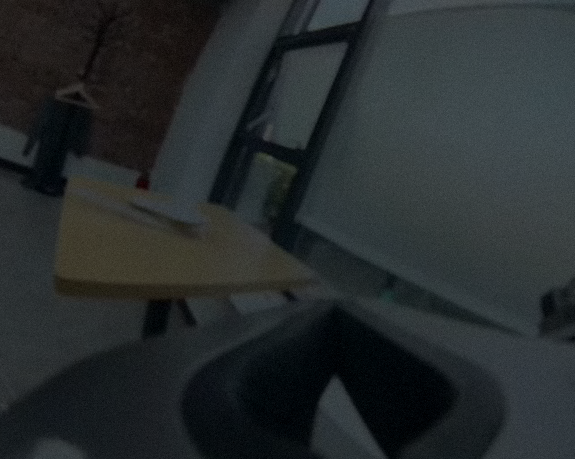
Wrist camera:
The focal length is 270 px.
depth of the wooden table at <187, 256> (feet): 2.1
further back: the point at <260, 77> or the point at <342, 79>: point at <260, 77>
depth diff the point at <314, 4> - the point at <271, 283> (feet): 3.5
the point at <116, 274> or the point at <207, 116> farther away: point at <207, 116>
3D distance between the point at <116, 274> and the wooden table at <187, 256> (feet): 0.6
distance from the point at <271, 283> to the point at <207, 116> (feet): 5.2
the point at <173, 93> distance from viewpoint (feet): 8.5
